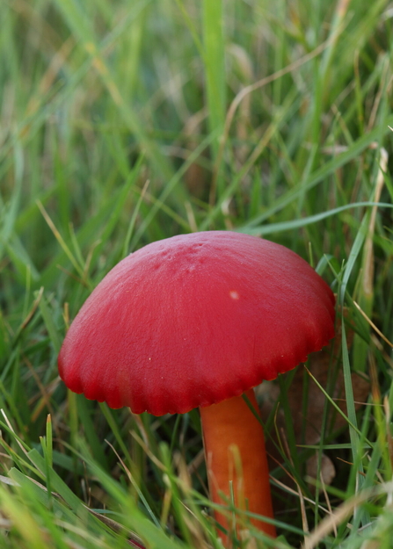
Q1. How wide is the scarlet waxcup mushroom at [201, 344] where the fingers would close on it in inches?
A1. 2.3in

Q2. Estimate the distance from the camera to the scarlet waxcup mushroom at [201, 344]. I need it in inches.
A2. 5.8in

